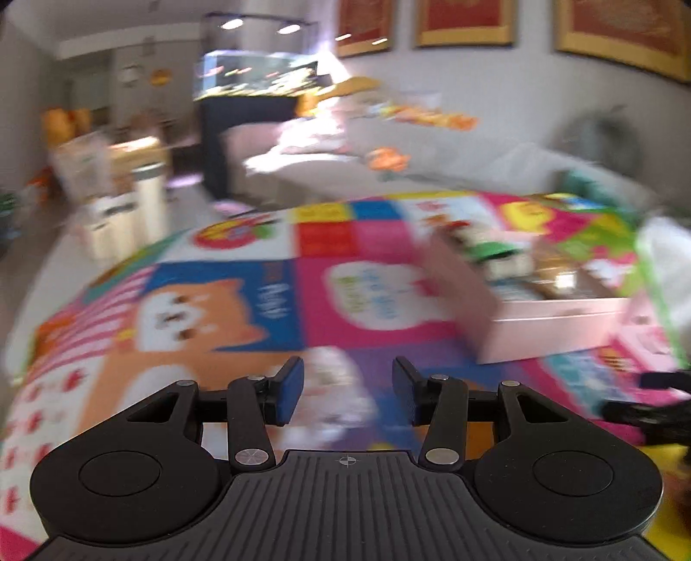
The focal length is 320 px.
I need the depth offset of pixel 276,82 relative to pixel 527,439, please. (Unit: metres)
Approximately 2.15 metres
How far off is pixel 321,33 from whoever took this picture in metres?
Approximately 2.23 metres
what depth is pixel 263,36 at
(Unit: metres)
Approximately 2.65 metres
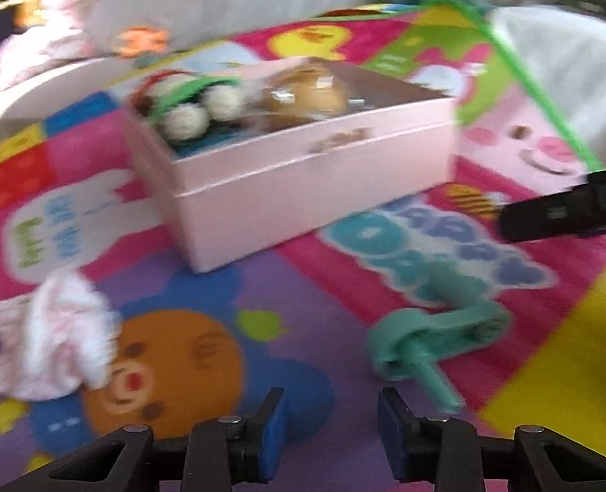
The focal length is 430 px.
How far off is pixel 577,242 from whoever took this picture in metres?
Approximately 0.25 metres
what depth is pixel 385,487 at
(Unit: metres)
Approximately 0.14 metres
